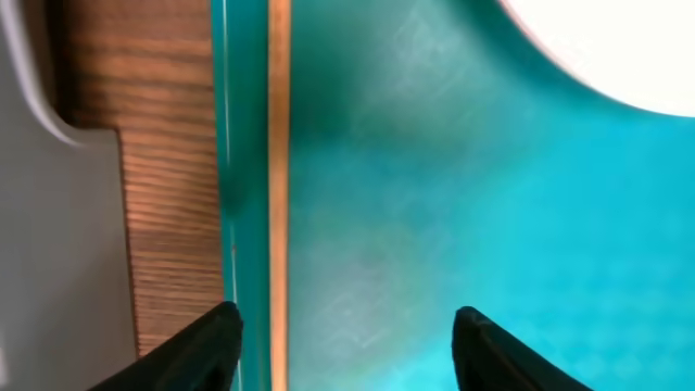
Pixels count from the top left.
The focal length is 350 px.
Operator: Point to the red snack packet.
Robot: There isn't a red snack packet in this view.
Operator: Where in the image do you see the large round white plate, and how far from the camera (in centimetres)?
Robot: x=619, y=43, 12 cm
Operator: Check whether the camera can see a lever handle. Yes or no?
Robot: no
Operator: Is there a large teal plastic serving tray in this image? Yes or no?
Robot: yes
